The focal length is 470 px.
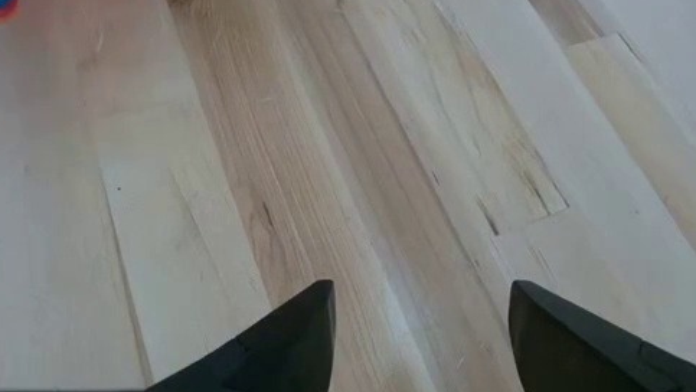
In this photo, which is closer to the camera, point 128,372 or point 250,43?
point 128,372

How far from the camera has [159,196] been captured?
0.560 feet

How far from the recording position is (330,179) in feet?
0.577

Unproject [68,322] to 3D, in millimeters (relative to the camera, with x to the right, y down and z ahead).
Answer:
(-88, 40, 152)

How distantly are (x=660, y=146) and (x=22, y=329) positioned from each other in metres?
0.242

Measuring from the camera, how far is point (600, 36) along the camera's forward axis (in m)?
0.210

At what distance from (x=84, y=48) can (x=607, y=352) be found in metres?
0.212

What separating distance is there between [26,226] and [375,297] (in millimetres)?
120

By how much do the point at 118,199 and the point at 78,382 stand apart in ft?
0.200

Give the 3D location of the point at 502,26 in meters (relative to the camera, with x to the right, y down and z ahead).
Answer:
(0.070, -0.076, 0.210)

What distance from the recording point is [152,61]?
0.642 feet

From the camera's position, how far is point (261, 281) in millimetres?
159

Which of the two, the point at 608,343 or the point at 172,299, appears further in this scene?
the point at 172,299

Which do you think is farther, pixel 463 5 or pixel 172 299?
pixel 463 5

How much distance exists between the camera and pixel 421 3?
21.4 cm

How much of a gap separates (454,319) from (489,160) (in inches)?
2.53

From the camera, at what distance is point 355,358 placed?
0.489 feet

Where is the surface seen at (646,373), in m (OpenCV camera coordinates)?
(0.041, 0.024, 0.060)

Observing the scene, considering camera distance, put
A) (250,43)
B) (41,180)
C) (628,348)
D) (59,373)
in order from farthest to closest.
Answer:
(250,43), (41,180), (59,373), (628,348)

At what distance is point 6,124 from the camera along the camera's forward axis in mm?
182

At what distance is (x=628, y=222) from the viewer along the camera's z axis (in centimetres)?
17.1

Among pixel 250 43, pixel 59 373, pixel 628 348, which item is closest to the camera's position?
pixel 628 348

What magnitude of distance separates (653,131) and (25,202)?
0.242m
